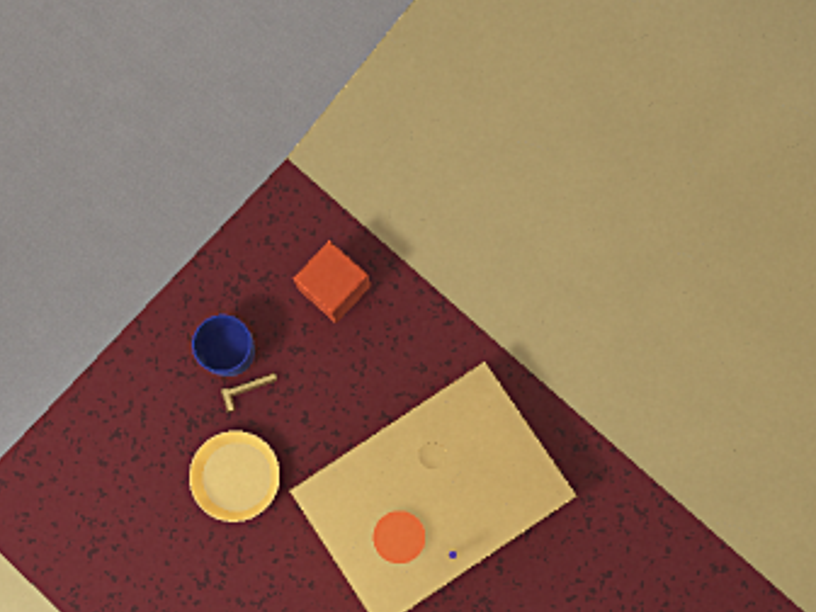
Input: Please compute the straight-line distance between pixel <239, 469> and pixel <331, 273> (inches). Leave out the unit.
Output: 7.2
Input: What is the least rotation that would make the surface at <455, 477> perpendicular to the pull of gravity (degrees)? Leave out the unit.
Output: 1
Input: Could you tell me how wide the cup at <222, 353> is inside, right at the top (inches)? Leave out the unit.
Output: 1.8
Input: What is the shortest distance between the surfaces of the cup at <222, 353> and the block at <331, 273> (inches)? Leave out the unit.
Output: 2.2
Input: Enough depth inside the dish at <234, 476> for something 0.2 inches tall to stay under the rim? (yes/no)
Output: yes
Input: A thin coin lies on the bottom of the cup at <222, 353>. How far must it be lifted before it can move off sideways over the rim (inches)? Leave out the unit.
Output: 1.1
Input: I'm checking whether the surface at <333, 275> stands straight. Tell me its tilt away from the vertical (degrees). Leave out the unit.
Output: 90
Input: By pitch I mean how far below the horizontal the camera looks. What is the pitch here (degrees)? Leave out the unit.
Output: 77
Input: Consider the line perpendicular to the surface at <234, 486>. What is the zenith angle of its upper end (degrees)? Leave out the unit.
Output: 0
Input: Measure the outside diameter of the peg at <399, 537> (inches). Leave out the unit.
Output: 1.7
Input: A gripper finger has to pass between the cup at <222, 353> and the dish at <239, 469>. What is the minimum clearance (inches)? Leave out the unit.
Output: 1.9
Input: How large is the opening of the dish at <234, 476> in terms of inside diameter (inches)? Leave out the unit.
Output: 2.9
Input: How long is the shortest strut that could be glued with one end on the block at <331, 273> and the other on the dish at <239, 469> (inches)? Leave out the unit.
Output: 4.6
